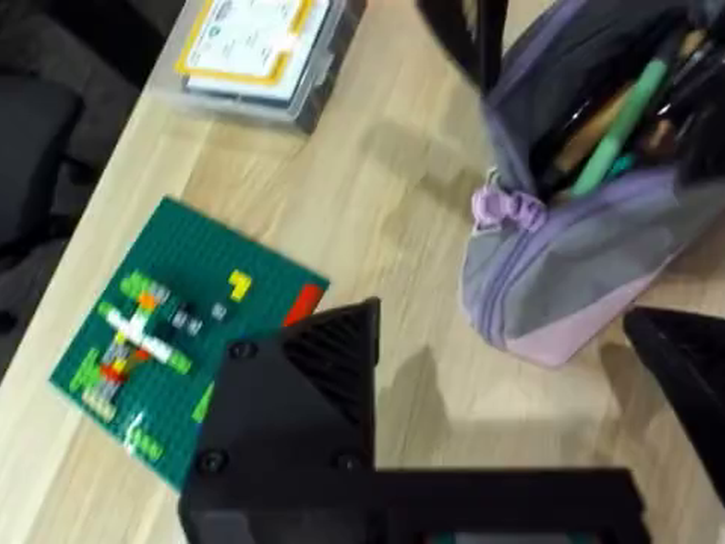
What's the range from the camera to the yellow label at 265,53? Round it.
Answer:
I'd say 0.39 m.
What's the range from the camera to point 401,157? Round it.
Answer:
I'd say 0.37 m.
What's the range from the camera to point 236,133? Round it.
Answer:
I'd say 0.43 m.
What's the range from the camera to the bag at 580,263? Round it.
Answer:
I'd say 0.24 m.
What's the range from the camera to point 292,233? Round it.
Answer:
I'd say 0.38 m.
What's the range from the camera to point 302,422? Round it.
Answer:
I'd say 0.13 m.
